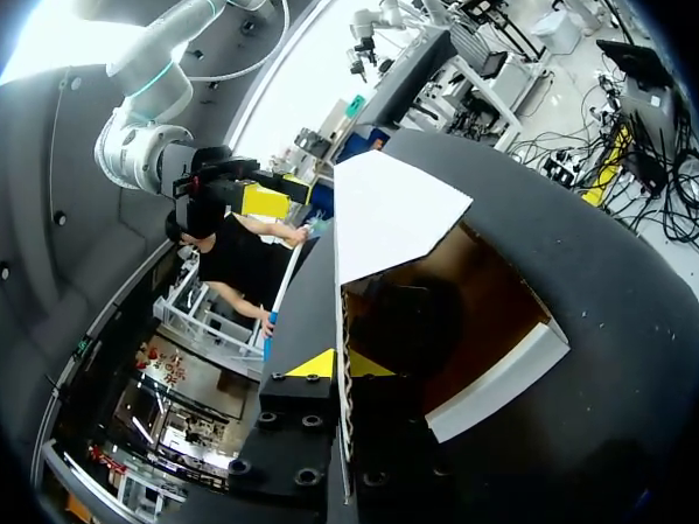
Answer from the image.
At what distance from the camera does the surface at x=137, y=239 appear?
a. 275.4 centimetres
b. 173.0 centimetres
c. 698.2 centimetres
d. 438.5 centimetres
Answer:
a.
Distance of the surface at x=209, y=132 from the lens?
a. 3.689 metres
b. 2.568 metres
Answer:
a.
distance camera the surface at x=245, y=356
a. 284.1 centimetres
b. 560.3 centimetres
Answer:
a.
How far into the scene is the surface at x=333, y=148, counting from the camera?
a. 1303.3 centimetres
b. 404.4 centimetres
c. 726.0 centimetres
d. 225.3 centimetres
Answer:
b.
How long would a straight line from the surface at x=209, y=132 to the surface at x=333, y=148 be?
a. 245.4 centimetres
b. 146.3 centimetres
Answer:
a.
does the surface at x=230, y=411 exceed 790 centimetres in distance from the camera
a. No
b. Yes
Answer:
a.
